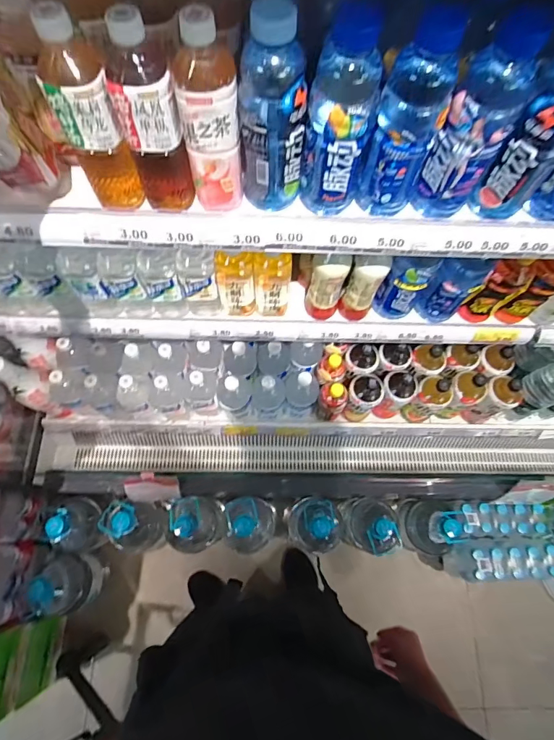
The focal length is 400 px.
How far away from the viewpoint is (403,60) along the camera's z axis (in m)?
0.382

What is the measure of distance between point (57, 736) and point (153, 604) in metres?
0.463

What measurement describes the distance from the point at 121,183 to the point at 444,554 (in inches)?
56.45

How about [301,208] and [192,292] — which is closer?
[301,208]

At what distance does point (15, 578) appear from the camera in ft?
3.669

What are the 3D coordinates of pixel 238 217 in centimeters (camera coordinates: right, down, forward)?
(-5.0, -19.7, 52.5)

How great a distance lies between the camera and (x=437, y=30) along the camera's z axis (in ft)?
1.157

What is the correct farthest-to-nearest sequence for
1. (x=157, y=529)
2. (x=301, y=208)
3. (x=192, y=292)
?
1. (x=157, y=529)
2. (x=192, y=292)
3. (x=301, y=208)

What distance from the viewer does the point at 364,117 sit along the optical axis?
0.396m

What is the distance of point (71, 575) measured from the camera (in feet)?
3.894

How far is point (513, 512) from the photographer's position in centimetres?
129.2

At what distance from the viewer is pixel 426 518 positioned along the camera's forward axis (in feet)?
4.402

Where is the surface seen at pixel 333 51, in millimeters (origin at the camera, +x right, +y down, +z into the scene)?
(51, -292, 371)

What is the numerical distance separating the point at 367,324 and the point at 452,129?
432 millimetres

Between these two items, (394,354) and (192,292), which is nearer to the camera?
(192,292)

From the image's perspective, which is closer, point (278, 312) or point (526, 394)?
point (278, 312)

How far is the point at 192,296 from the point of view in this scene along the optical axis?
72.4 cm

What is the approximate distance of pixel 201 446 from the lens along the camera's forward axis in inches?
46.54

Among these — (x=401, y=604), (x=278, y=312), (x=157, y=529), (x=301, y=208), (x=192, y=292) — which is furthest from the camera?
(x=401, y=604)

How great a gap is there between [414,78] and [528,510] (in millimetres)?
1335

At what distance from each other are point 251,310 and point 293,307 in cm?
9.5

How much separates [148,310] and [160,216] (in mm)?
284

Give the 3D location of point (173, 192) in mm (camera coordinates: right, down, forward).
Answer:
(-128, -220, 502)
